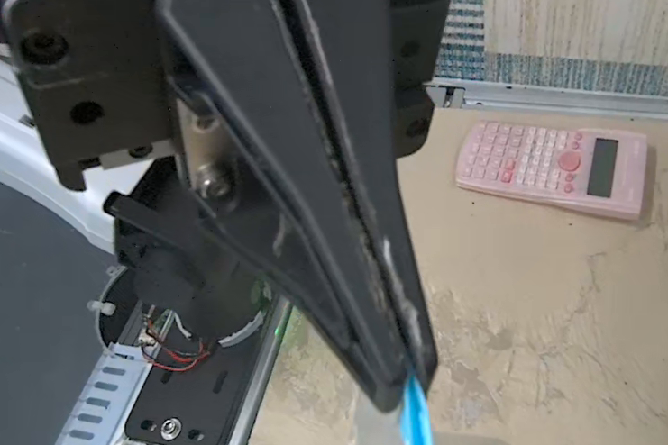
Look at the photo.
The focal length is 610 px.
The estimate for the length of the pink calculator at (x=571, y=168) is 16 cm.
